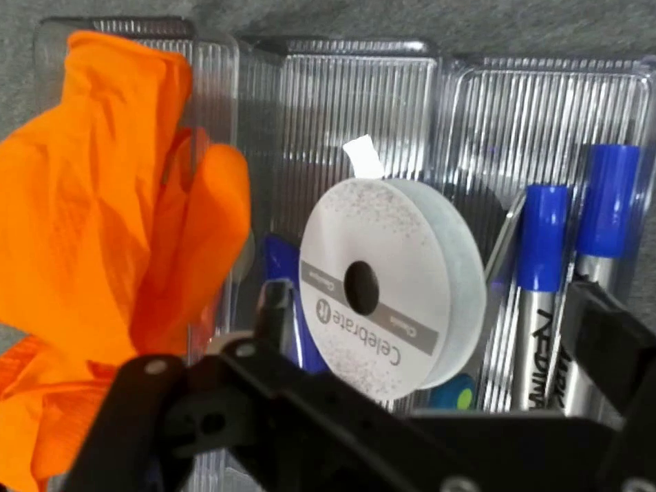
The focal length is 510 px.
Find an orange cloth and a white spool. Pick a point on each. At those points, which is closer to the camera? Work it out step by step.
Orange cloth: at (89, 252), depth ≈ 14.5 cm
White spool: at (386, 224), depth ≈ 16.9 cm
Comparison: 14.5 < 16.9
Closer: orange cloth
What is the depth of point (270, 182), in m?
0.232
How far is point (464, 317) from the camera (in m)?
0.157
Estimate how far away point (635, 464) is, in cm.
7.4
